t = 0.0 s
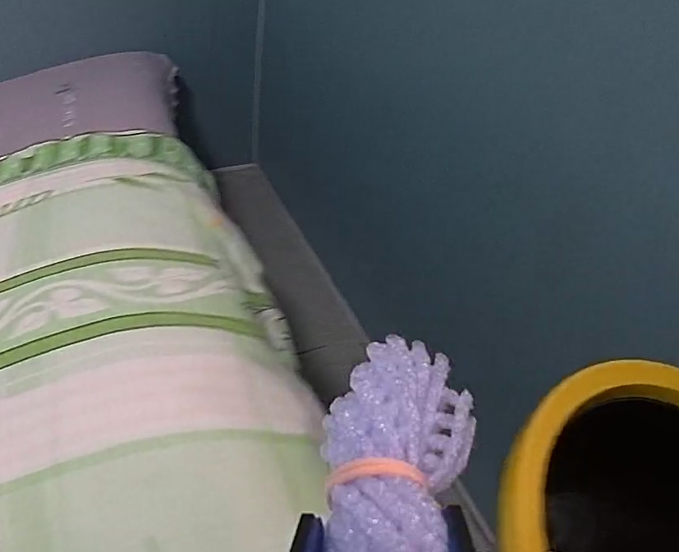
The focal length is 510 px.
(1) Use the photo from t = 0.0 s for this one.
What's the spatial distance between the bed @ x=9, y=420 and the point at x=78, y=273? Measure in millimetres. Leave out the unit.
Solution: 133
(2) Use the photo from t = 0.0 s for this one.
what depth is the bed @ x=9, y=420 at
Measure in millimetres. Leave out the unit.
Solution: 261
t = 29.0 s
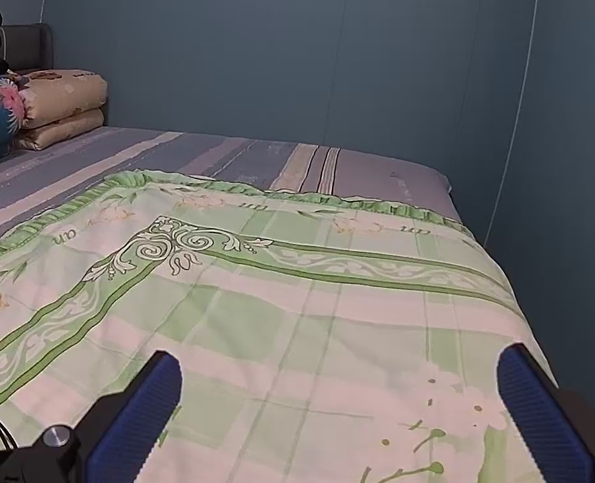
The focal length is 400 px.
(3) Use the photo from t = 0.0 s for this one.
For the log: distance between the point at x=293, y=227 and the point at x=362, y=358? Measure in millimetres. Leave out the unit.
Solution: 496
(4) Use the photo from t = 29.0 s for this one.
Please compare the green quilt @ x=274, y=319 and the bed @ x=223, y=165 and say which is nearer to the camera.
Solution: green quilt
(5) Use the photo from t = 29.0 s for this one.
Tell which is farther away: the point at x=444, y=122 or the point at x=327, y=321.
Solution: point at x=444, y=122
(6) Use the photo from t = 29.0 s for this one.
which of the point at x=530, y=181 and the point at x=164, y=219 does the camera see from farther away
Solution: point at x=530, y=181
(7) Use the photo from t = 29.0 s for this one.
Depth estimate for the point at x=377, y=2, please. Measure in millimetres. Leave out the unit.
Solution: 1481
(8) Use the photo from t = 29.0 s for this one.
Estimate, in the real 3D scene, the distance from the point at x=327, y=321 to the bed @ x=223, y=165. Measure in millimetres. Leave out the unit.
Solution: 946
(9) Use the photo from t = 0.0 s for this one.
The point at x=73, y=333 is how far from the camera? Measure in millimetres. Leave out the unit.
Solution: 314
